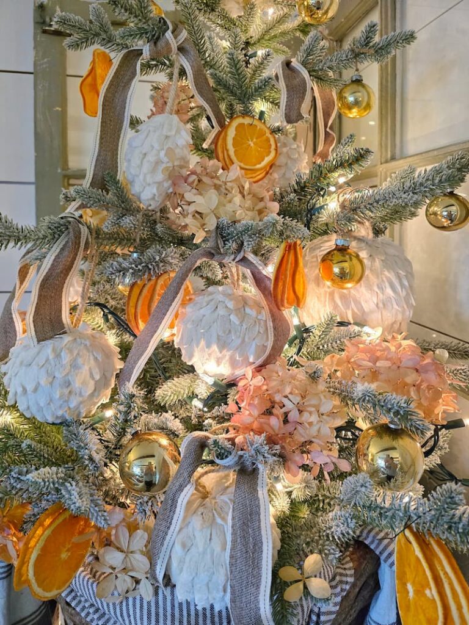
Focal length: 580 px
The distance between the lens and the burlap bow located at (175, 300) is 52.1cm.
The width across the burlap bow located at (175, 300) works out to 13.3cm.
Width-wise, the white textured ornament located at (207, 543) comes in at 11.3cm.
